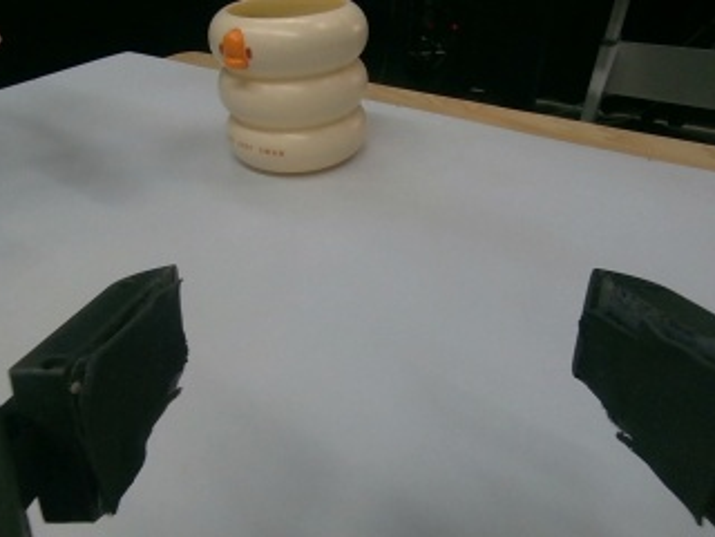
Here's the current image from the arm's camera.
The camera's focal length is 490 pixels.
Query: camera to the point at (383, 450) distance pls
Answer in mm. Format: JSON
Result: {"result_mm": 172}
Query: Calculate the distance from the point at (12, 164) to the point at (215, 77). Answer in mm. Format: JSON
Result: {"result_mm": 231}
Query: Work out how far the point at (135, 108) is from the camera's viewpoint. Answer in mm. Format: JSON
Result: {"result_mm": 442}
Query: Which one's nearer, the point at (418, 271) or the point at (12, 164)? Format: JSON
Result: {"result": "point at (418, 271)"}
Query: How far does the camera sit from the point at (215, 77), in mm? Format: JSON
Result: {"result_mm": 514}
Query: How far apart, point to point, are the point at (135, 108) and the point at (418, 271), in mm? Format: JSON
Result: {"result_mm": 342}
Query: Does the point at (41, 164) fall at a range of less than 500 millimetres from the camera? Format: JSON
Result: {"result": true}
